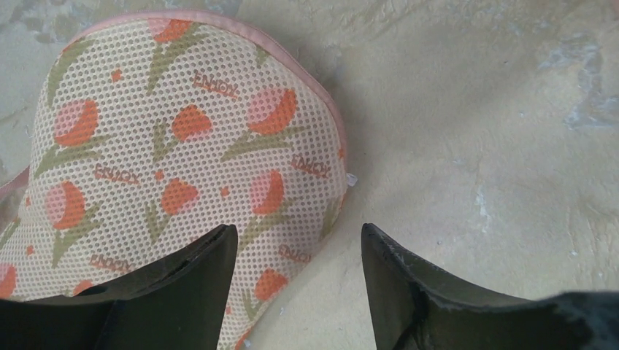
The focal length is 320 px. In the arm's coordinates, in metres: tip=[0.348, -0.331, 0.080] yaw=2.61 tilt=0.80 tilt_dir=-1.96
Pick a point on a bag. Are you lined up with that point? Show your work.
Bag: at (190, 142)
Where the gripper would land if lowered straight down: (307, 219)
Gap right in the image ≈ -0.063 m
Gap up in the image ≈ 0.042 m
Image right, in the arm's axes = (cos(yaw), sin(yaw)) = (cos(2.61), sin(2.61)) = (-0.862, 0.507)
Image up, in the arm's axes = (-sin(yaw), cos(yaw)) = (-0.507, -0.862)
Move = gap right × image right + gap up × image up = -0.063 × (-0.862, 0.507) + 0.042 × (-0.507, -0.862) = (0.033, -0.068) m
Goal = tip + move = (0.348, -0.331) + (0.033, -0.068) = (0.381, -0.399) m
Distance to move = √(0.033² + (-0.068)²) = 0.076 m
Lined up (within 0.02 m)? 0.076 ≥ 0.02, so no
